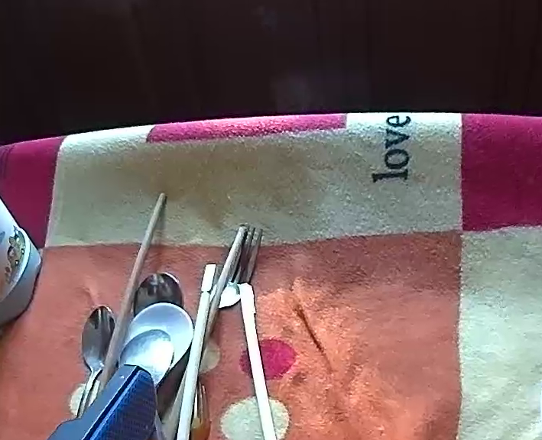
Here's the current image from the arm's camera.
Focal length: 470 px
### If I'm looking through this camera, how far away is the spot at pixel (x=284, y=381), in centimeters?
Approx. 26.3 centimeters

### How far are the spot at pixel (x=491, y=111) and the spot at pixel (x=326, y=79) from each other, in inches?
Approx. 15.3 inches

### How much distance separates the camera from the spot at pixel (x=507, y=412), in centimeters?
Approx. 21.9 centimeters

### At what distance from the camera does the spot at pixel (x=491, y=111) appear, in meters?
Approx. 0.980 meters

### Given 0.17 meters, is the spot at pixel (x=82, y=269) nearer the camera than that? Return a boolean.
False

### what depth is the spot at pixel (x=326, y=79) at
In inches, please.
Approx. 40.7 inches

